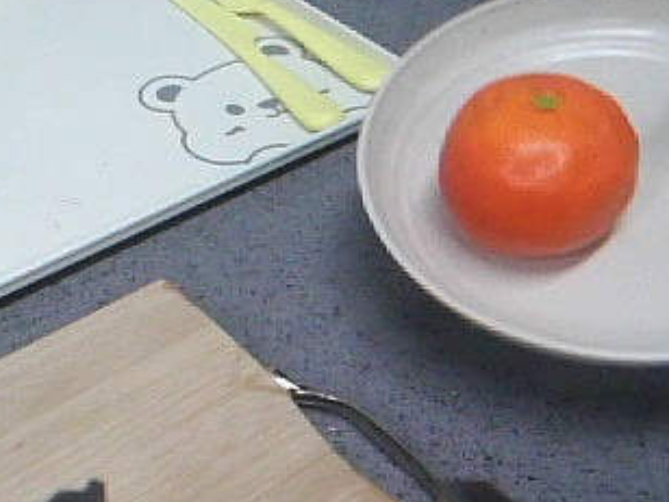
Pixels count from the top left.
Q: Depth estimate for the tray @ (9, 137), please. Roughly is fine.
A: 536 mm
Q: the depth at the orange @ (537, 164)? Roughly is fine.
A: 396 mm
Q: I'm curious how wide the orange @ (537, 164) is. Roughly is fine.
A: 74 mm
